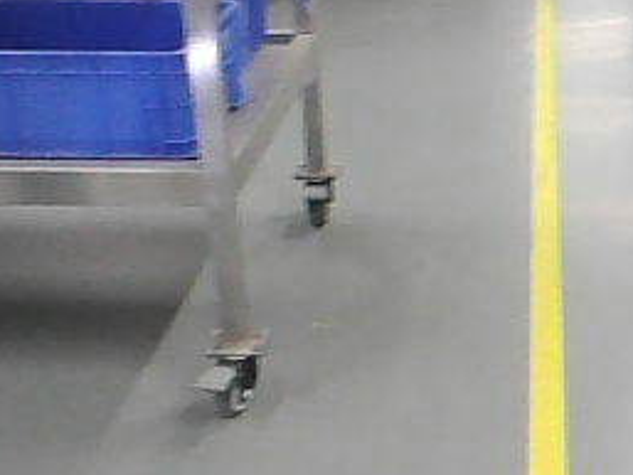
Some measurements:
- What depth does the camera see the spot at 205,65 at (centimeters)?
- ~175.1 cm
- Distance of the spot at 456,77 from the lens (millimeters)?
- ~3474 mm
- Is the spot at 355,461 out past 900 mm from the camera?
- yes
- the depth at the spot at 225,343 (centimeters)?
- ~192.1 cm
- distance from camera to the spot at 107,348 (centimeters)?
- ~216.6 cm
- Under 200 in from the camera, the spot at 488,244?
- yes
